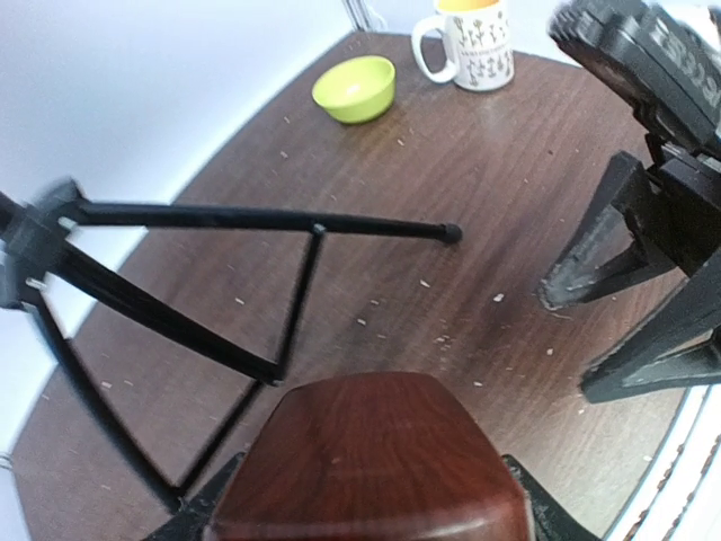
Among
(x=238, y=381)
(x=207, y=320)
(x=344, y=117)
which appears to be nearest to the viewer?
(x=238, y=381)

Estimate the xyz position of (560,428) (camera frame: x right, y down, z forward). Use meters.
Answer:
(0.144, 0.111, 0.248)

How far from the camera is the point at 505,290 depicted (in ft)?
1.034

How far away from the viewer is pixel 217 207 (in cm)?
19.5

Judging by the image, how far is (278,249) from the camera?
1.394ft

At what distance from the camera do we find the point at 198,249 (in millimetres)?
478

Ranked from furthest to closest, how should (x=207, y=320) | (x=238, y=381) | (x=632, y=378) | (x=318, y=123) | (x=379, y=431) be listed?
(x=318, y=123) > (x=207, y=320) > (x=238, y=381) > (x=632, y=378) > (x=379, y=431)

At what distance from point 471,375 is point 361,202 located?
0.225 metres

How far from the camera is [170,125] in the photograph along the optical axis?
0.525m

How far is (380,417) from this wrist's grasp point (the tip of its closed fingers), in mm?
17

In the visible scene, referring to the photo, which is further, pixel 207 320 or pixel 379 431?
pixel 207 320

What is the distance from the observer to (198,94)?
0.532 meters

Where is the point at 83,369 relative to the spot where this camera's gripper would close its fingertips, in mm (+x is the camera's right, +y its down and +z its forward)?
(-143, -10, 55)

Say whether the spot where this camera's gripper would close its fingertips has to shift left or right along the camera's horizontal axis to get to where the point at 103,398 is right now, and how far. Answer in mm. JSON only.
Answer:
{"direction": "left", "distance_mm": 136}

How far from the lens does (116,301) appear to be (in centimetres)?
17.9

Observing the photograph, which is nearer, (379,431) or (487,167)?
(379,431)

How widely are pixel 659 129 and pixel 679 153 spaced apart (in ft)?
0.163

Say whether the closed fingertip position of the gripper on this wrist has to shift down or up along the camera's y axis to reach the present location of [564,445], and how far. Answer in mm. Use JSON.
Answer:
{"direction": "down", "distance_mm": 70}

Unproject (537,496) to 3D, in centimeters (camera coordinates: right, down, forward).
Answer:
(3.7, 4.7, 6.9)

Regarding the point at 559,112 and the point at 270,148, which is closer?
the point at 559,112

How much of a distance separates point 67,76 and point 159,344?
410 millimetres

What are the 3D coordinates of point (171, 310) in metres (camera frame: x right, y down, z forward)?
(-0.127, 0.018, 0.220)

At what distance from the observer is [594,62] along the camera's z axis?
8.3cm

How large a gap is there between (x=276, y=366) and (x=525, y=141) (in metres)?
0.350

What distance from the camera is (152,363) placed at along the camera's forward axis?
0.416 meters

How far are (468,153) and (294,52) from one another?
0.443m

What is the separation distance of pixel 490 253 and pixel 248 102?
1.703ft
